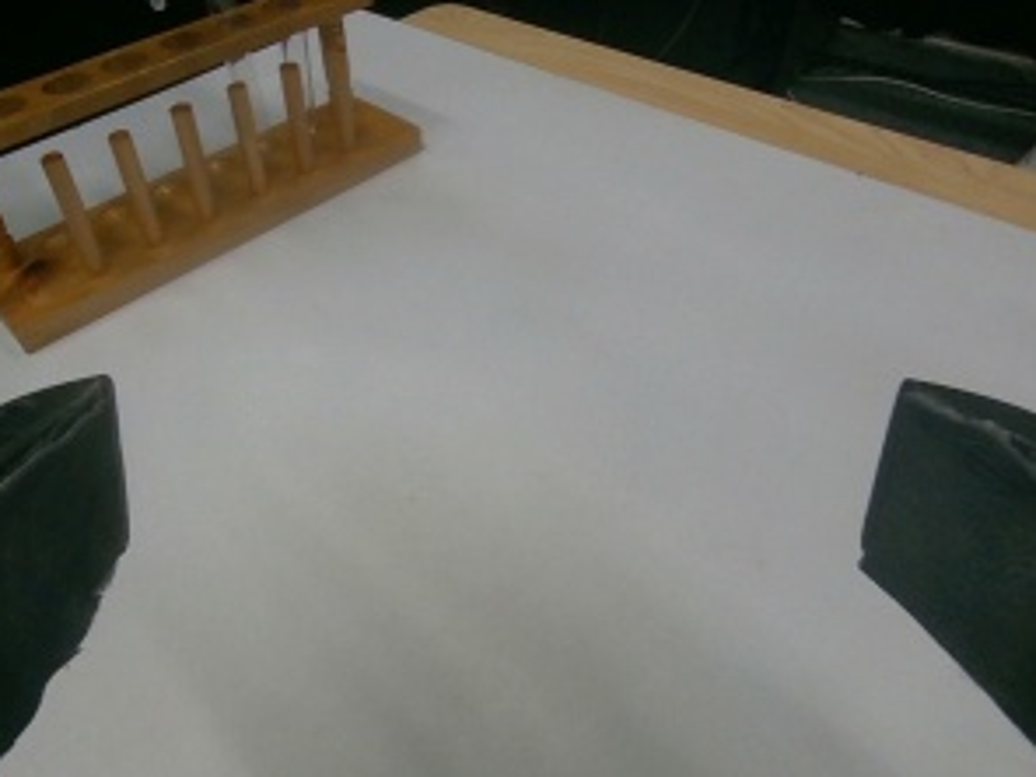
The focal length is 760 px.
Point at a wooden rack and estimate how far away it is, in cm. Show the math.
Location: (54, 278)
Edges: (122, 51), (202, 264)
Apparent size = √((202 - 122)² + (264 - 51)²) = 228 px
Physical size ≈ 10.4 cm
Depth = focal length · physical size / apparent size = 760 · 10.4 / 228 = 34.7 cm
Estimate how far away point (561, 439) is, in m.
0.283
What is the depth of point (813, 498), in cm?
25.7
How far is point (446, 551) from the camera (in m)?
0.253
